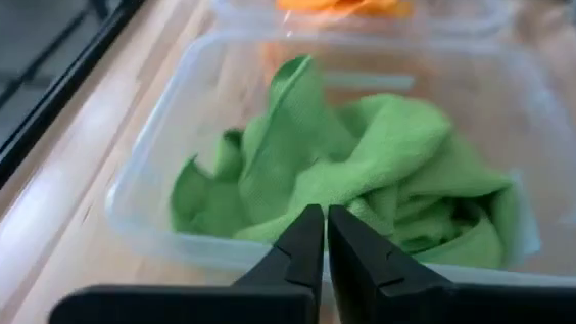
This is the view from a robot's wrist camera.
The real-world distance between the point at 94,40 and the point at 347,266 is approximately 55.5 centimeters.
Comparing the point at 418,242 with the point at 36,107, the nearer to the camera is the point at 418,242.
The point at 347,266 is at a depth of 7.7 centimeters.
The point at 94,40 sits 49.6 centimeters from the camera.
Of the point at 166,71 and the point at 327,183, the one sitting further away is the point at 166,71.
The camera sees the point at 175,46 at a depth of 50.1 centimeters.
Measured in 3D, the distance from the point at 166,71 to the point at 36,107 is 16.2 centimeters.
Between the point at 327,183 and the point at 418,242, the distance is 7.0 centimeters.
